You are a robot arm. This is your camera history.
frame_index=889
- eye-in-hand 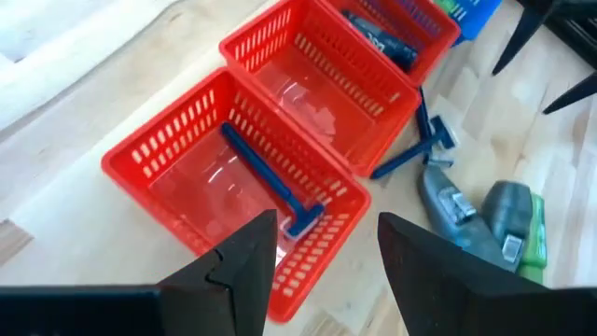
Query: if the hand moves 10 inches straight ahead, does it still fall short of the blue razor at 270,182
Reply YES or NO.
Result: NO
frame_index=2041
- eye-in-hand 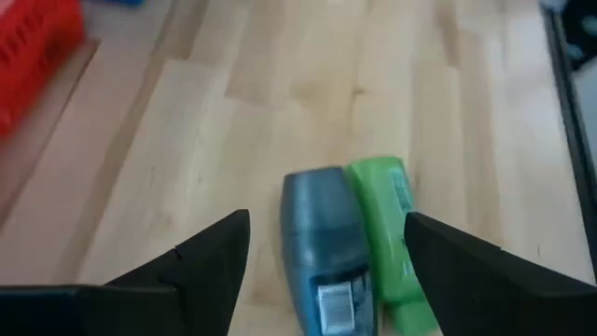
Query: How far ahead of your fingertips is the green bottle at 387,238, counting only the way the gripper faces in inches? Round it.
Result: 2
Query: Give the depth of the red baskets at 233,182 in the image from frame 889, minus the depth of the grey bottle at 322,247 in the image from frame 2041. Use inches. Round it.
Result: 4
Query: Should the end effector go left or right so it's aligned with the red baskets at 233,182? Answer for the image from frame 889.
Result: left
